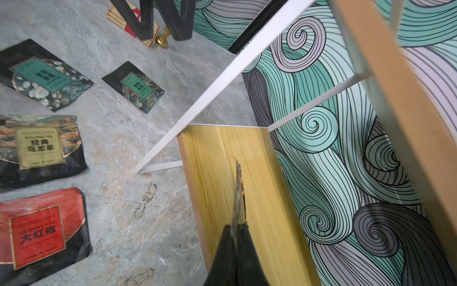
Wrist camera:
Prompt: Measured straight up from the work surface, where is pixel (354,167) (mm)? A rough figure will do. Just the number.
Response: 231

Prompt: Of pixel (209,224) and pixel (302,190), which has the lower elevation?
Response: pixel (302,190)

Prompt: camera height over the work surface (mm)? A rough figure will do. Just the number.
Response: 312

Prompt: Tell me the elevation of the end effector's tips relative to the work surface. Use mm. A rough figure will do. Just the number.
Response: 234

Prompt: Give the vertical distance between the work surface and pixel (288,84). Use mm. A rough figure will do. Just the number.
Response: 139

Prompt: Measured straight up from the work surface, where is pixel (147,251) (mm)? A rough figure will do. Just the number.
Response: 0

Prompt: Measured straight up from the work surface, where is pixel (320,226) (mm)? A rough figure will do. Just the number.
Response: 84

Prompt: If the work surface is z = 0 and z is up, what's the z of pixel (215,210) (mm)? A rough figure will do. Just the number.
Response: 162

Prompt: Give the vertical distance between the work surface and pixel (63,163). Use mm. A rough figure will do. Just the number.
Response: 0

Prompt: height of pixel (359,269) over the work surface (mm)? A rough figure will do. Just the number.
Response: 149

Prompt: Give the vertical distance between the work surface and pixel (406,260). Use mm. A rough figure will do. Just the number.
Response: 258

